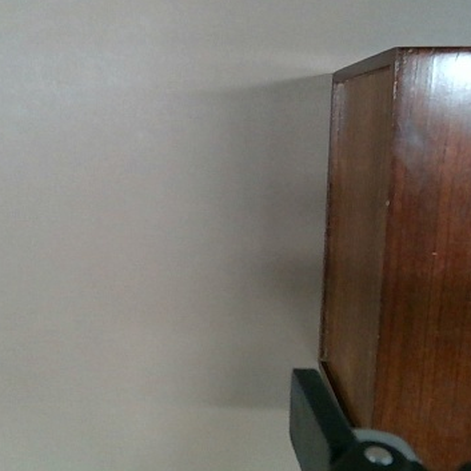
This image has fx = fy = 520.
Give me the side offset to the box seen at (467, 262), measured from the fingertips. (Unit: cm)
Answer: 23.2 centimetres to the right
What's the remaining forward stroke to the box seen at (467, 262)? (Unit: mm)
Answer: 221 millimetres
